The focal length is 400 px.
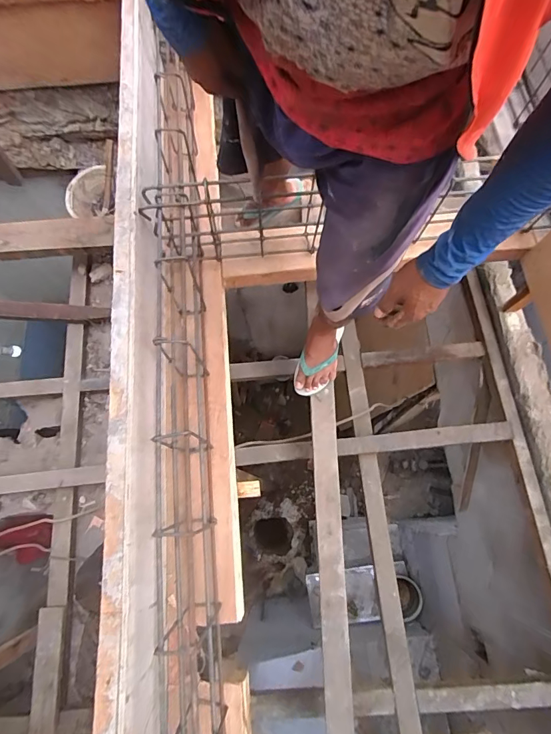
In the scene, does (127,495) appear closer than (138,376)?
Yes

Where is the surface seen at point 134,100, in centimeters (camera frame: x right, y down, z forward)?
(-35.4, -66.9, 100.2)

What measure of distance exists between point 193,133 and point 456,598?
7.624 ft

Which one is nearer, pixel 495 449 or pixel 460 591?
pixel 495 449

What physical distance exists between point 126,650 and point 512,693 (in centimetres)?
107.0

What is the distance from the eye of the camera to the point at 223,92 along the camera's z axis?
1.808ft

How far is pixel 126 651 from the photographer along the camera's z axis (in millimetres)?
628

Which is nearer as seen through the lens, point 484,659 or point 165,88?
point 165,88

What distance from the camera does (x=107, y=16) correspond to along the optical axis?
1179mm

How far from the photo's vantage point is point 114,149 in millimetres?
1502

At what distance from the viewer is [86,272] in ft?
4.925

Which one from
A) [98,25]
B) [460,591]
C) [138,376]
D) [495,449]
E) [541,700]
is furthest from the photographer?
[460,591]

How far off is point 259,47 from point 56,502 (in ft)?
4.426

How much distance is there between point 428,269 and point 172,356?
599 millimetres

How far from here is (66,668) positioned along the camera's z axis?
1170 mm

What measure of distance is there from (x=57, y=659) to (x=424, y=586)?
2065 millimetres

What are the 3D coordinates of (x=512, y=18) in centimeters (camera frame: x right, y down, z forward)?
(12.2, -17.9, 20.6)

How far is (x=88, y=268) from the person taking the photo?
1.505 metres

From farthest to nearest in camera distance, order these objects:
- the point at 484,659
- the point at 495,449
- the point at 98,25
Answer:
the point at 484,659 > the point at 495,449 > the point at 98,25

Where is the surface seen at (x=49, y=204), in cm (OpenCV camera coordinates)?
(-104.7, -75.4, 185.6)

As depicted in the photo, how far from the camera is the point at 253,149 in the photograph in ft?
2.289

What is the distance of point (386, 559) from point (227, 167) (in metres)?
1.149

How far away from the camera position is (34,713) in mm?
1095
